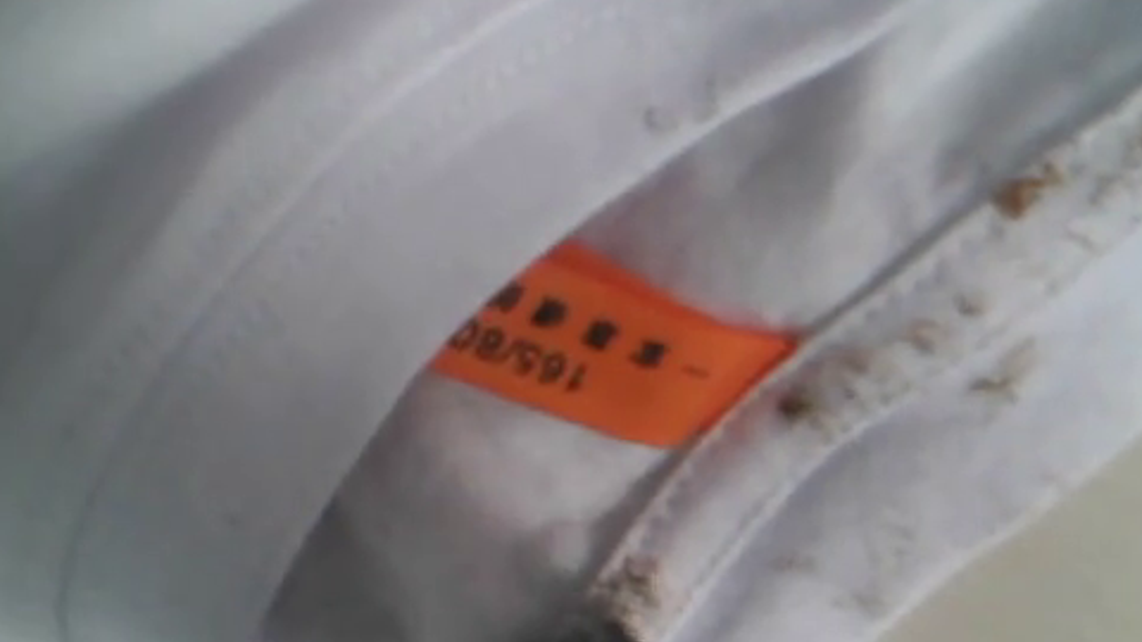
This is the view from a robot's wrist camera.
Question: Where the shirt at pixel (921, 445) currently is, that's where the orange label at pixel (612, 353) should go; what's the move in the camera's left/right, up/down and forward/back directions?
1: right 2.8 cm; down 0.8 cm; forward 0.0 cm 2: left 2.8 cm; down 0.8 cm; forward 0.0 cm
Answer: 1

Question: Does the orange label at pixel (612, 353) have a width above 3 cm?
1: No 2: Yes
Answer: 1

